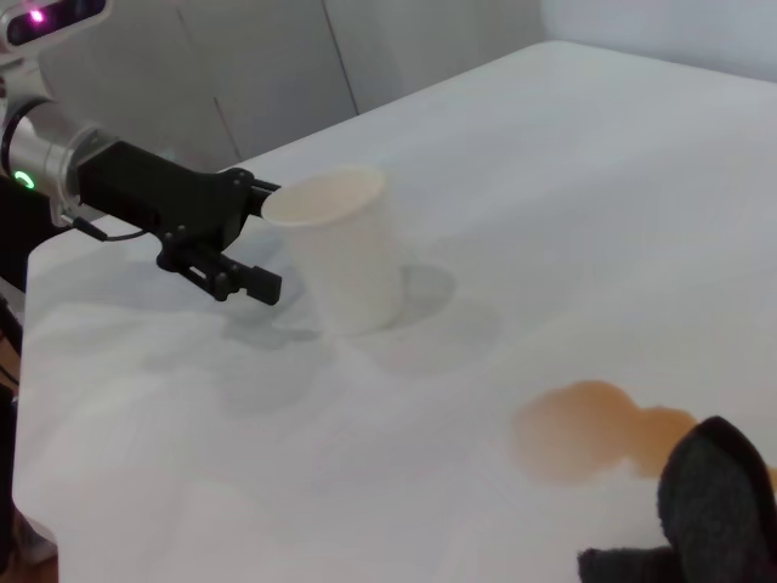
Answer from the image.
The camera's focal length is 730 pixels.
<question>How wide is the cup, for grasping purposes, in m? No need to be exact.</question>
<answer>0.06 meters</answer>
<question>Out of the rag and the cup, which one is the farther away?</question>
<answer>The cup</answer>
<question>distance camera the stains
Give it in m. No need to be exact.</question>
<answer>0.33 meters</answer>
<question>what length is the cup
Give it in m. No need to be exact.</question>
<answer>0.10 meters</answer>
